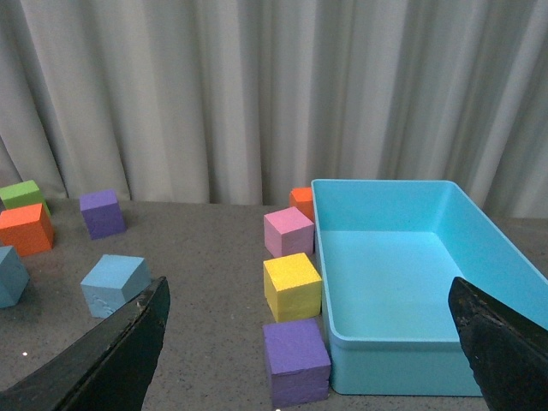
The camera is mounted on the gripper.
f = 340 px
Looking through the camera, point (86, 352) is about 69 mm away.
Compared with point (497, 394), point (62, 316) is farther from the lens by 372 mm.
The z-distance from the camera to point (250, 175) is 683 mm.
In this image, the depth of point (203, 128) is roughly 659 mm.
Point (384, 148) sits 642 mm from the camera.
